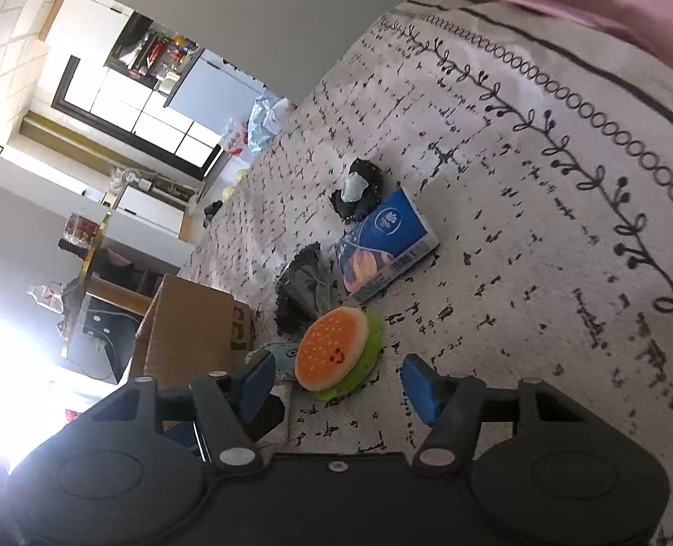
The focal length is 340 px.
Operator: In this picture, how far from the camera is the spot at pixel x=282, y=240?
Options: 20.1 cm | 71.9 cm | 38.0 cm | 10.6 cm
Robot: 38.0 cm
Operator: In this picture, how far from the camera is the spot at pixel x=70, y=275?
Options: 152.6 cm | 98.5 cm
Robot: 152.6 cm
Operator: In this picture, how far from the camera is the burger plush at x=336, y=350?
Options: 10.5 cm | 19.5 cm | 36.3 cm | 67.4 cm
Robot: 19.5 cm
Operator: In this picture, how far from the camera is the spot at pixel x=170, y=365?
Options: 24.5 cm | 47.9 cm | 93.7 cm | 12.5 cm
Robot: 24.5 cm
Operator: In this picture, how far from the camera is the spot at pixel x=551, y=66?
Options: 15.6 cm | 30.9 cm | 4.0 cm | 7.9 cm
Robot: 15.6 cm
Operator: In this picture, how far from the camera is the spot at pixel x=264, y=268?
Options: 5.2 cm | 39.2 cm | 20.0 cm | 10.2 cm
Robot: 39.2 cm
